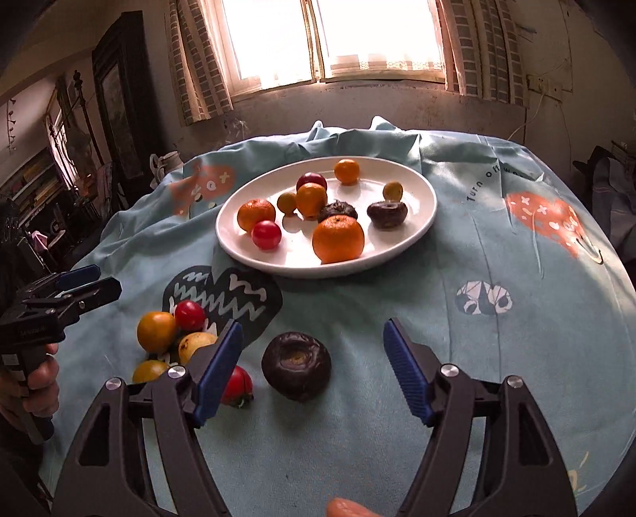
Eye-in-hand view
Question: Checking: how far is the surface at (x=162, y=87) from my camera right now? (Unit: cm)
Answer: 102.2 cm

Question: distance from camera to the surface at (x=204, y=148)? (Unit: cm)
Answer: 126.7 cm

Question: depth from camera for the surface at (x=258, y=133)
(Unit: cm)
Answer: 111.7 cm

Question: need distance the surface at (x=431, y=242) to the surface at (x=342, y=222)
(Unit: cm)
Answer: 9.3 cm

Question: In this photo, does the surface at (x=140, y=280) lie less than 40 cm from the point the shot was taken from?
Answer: Yes

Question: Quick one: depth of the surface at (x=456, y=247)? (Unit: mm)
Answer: 203 mm

